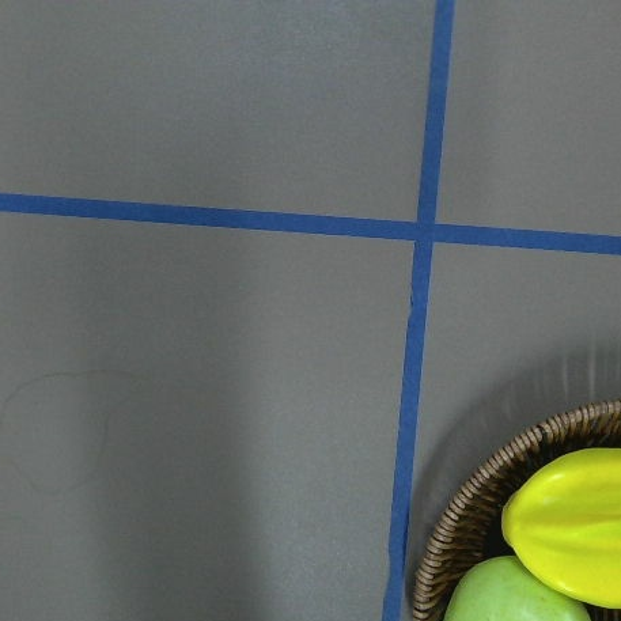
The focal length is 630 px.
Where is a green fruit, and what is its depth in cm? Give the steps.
Pixel: (502, 610)
Edge pixels: (450, 604), (580, 604)
Size in pixels = 580 - 450 = 130 px
Actual size ≈ 6.1 cm
Depth = focal length × actual size / size in pixels = 630 × 6.1 / 130 = 29.6 cm
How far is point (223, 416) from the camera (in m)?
0.354
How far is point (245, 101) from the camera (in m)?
0.341
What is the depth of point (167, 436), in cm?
35.6
